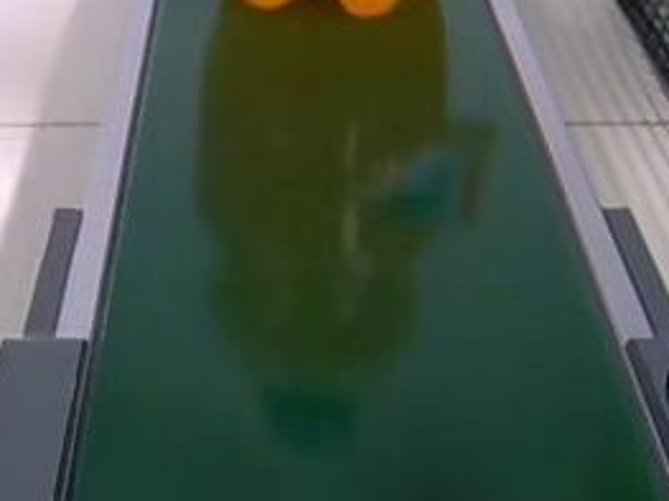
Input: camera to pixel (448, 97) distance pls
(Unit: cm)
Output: 21.4 centimeters.
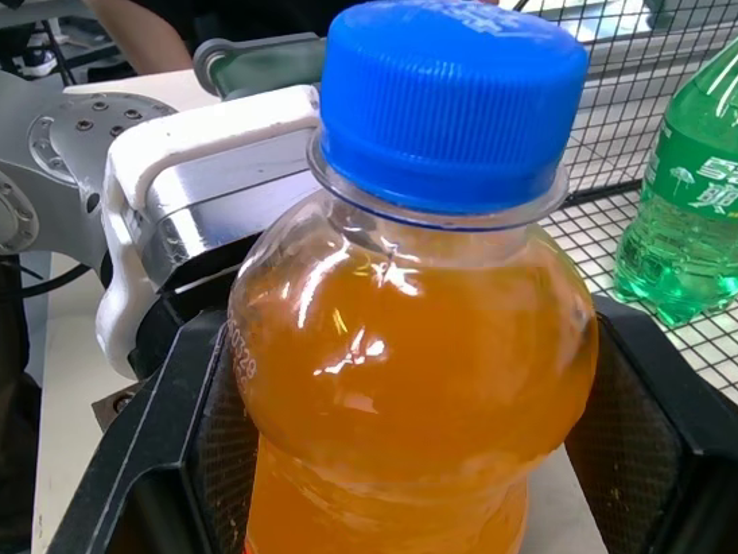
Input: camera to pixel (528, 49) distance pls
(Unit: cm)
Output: 5.6 centimeters.
